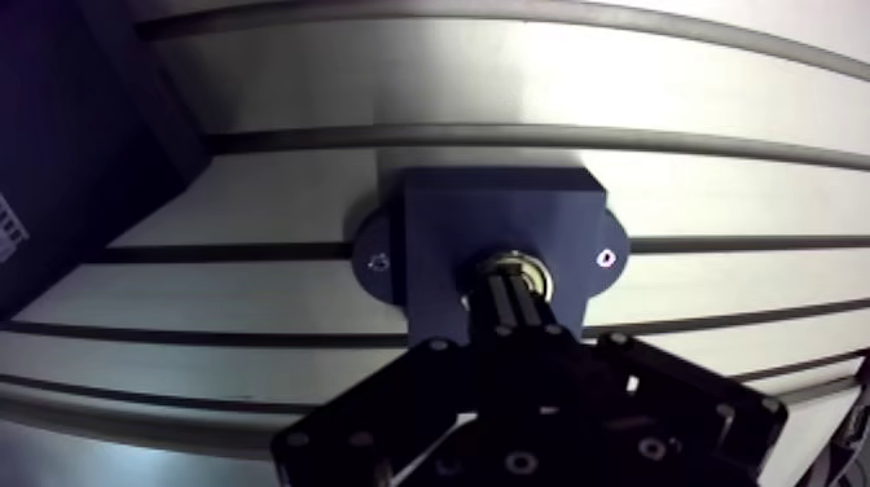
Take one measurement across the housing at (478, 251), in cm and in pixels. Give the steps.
Real span: about 11.8 cm
Edges: (351, 261), (629, 241)
Span in pixels = sqrt((629 - 351)^2 + (261 - 241)^2) = 279 px
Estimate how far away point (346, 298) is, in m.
0.22
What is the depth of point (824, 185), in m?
0.20
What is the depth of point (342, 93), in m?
0.18
